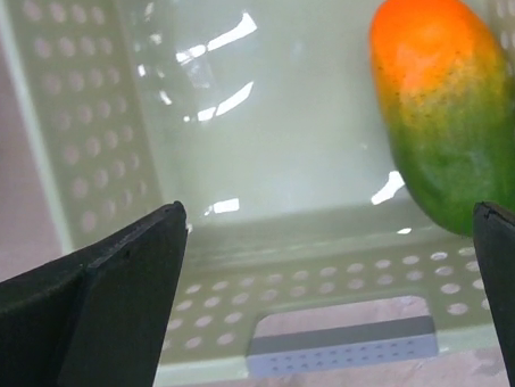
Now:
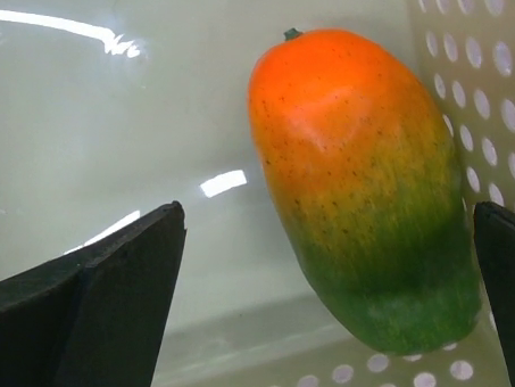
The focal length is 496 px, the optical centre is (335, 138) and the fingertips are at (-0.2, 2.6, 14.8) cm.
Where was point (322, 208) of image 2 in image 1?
[413, 99]
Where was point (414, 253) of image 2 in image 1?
[473, 140]
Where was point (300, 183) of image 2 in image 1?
[400, 81]
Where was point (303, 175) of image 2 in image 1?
[403, 76]
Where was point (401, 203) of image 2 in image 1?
[467, 101]
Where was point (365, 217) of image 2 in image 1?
[442, 108]
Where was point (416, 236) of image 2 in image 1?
[476, 126]
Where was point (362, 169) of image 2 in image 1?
[442, 74]
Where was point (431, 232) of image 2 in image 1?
[487, 127]
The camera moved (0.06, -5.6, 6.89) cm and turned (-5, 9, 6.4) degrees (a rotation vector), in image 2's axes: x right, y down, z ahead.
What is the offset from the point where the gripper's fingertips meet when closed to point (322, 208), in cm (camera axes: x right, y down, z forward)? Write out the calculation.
In image 1: (413, 99)
Lens distortion: small
Without the rotation = (413, 99) rotated by (5, -9, -6.4) degrees = (328, 52)
Disparity in y = 52 - 208 = -156 px
Pixels from centre = 52 - 138 = -86 px
Depth = (focal length × move down - pixels from centre × move ahead) / disparity = (496 × (-5.6) - (-86) × 6.89) / (-156) = (-2777.6 - (-592.54)) / (-156) = -2185.06 / (-156) = 14.0 cm
Right of the camera = (x - centre x) × depth / focal length = (322 - 335) × 14.0 / 496 = -0.4 cm
Down from the camera = (y - centre y) × depth / focal length = (208 - 138) × 14.0 / 496 = 2.0 cm
Offset = (right, down, depth) - fingertips = (-0.4, 2.0, 14.0) - (-0.2, 2.6, 14.8) = (-0.2, -0.6, -0.8) cm
Between the fingers? maybe
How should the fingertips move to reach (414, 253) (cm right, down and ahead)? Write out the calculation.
In image 1: (473, 140)
Lens distortion: small
Without the rotation = (473, 140) rotated by (5, -9, -6.4) degrees = (389, 86)
Disparity in y = 86 - 253 = -167 px
Pixels from centre = 86 - 138 = -52 px
Depth = (focal length × move down - pixels from centre × move ahead) / disparity = (496 × (-5.6) - (-52) × 6.89) / (-167) = (-2777.6 - (-358.28)) / (-167) = -2419.32 / (-167) = 14.5 cm
Right of the camera = (x - centre x) × depth / focal length = (414 - 335) × 14.5 / 496 = 2.3 cm
Down from the camera = (y - centre y) × depth / focal length = (253 - 138) × 14.5 / 496 = 3.4 cm
Offset = (right, down, depth) - fingertips = (2.3, 3.4, 14.5) - (-0.2, 2.6, 14.8) = (2.5, 0.8, -0.3) cm
Between the fingers? maybe
